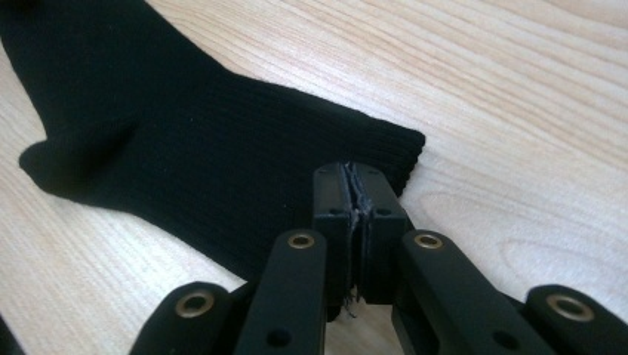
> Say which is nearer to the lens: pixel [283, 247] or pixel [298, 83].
Pixel [283, 247].
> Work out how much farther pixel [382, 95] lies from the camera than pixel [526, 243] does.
0.032m.
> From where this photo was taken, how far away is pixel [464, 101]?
0.131m.
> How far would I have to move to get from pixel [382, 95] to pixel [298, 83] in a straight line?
0.038m.
